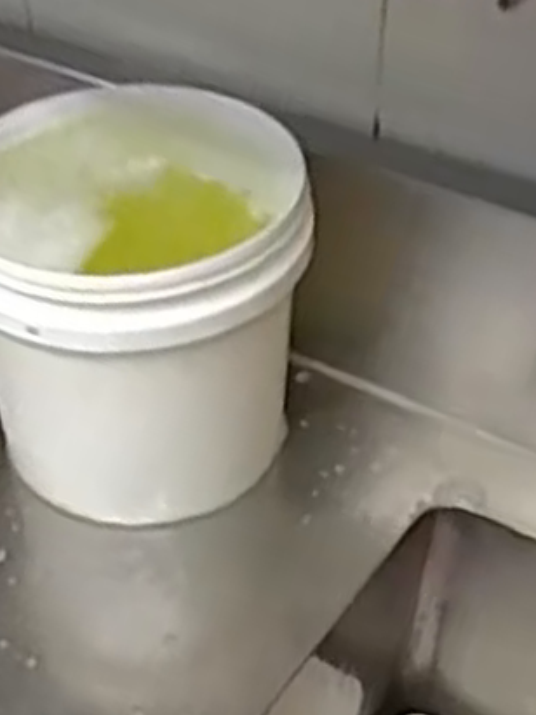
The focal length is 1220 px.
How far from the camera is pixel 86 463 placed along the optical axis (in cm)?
77.0

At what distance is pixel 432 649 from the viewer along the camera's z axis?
2.944 ft

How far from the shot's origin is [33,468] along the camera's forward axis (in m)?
0.782

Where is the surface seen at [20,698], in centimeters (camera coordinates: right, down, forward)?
(-14.3, 19.6, 68.4)

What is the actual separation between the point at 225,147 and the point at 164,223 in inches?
3.54

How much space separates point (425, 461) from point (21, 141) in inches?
13.27

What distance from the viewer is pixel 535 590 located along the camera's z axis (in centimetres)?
85.9

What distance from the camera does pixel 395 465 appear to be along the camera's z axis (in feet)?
2.745

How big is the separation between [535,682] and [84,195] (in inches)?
18.41

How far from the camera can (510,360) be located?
91.6 centimetres

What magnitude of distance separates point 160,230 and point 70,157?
3.37 inches

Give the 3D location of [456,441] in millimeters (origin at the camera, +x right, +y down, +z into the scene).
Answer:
(127, 57, 835)

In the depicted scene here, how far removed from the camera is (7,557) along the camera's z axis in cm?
76.3

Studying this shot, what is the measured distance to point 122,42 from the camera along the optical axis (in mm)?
1163

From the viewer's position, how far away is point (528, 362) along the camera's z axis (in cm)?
91.4

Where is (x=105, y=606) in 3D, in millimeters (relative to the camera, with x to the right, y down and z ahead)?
(-98, 150, 722)
